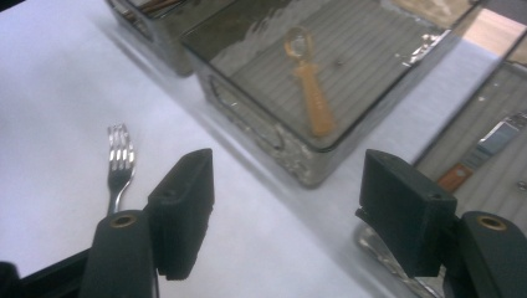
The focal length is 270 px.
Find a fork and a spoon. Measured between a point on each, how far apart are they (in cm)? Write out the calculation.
Fork: pixel (121, 148), depth ≈ 26.3 cm
Spoon: pixel (298, 41), depth ≈ 30.8 cm
Difference across the image ≈ 21.8 cm
Depth difference = 30.8 - 26.3 = 4.5 cm
Total distance = √(difference across the image² + depth difference²) = √(21.8² + 4.5²) = 22.3 cm
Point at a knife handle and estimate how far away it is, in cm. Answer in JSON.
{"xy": [458, 174], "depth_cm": 21.8}
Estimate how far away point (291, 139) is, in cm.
17.8
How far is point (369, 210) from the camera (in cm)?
9.4
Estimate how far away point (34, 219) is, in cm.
23.6
